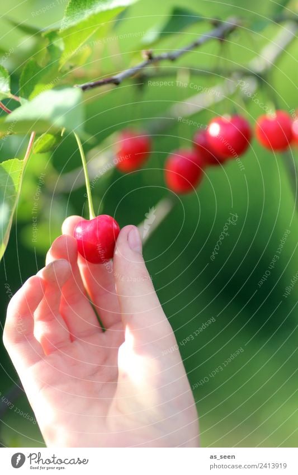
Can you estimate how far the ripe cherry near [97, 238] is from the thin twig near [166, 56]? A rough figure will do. 90mm.
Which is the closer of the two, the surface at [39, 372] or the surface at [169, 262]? The surface at [39, 372].
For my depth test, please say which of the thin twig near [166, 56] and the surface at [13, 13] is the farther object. The surface at [13, 13].
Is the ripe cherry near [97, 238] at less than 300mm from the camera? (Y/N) N.
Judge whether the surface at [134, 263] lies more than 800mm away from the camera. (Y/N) N.
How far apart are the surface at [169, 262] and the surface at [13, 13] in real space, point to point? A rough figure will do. 179mm.
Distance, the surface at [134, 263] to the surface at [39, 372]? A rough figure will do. 75mm.
